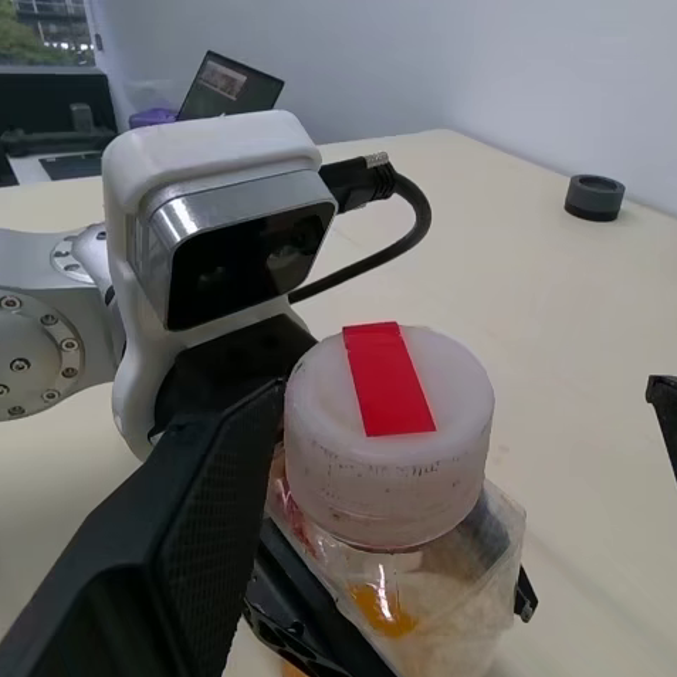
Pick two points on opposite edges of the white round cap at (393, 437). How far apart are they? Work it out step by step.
True span ≈ 3.7 cm
Endpoints: (286, 433), (488, 441)
Apparent span = √((488 − 286)² + (441 − 433)²) = 202 px
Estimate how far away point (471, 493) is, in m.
0.10
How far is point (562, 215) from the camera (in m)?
0.66
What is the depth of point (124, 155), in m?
0.12
